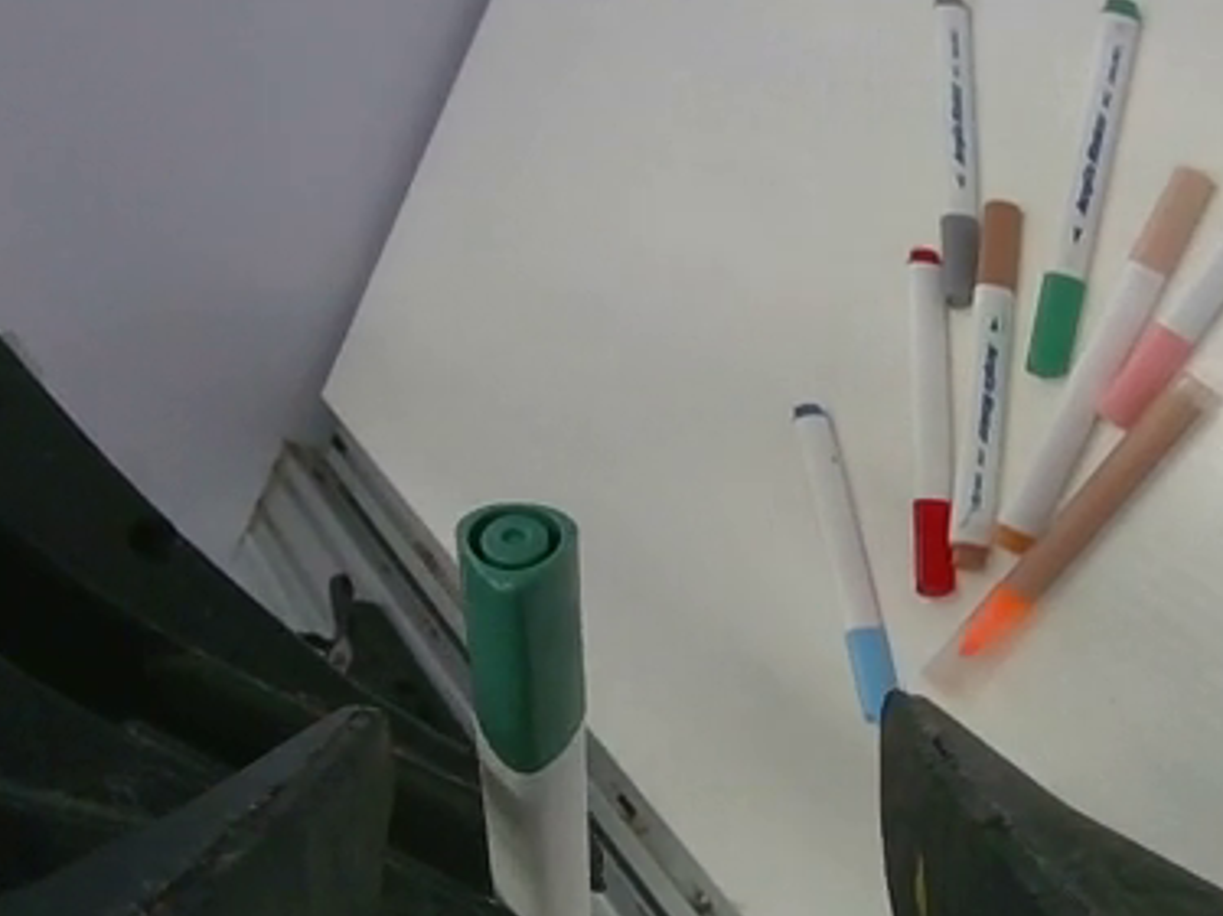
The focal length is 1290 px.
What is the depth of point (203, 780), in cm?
17.4
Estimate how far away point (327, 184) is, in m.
0.79
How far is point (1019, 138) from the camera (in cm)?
42.9
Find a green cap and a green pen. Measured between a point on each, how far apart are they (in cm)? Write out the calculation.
Green cap: at (516, 549), depth ≈ 12.9 cm
Green pen: at (1058, 308), depth ≈ 39.4 cm
Offset across the image ≈ 15.3 cm
Depth offset = 39.4 - 12.9 = 26.5 cm
Total distance = sqrt(offset across the image^2 + depth offset^2) = sqrt(15.3^2 + 26.5^2) = 30.6 cm
